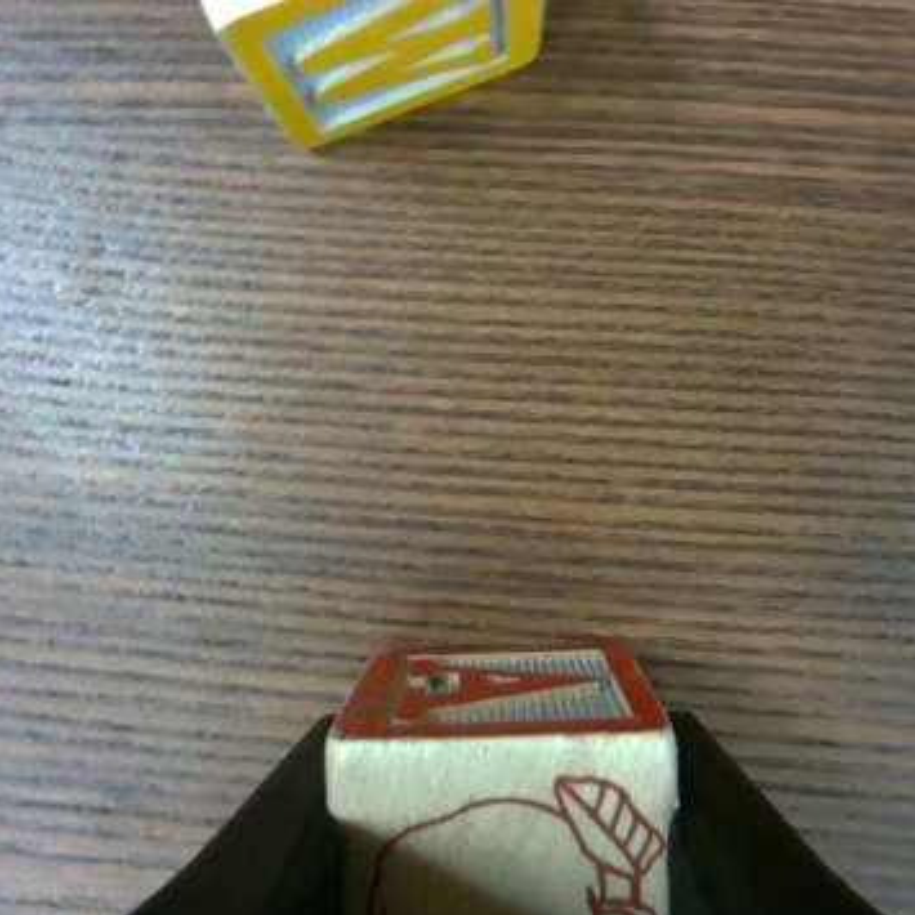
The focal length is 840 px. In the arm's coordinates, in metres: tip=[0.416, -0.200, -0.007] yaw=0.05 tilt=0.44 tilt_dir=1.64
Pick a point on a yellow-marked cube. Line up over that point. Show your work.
Yellow-marked cube: pixel (346, 63)
Where the gripper would land: (502, 762)
Gap right in the image ≈ -0.016 m
Gap up in the image ≈ 0.073 m
Image right, in the arm's axes = (cos(yaw), sin(yaw)) = (cos(0.05), sin(0.05)) = (0.999, 0.050)
Image up, in the arm's axes = (-sin(yaw), cos(yaw)) = (-0.050, 0.999)
Move = gap right × image right + gap up × image up = -0.016 × (0.999, 0.050) + 0.073 × (-0.050, 0.999) = (-0.020, 0.072) m
New position = tip + move = (0.416, -0.200) + (-0.020, 0.072) = (0.396, -0.128) m
Length of the move = √((-0.020)² + 0.072²) = 0.075 m
Lined up already (within 0.02 m)? 0.075 ≥ 0.02, so no
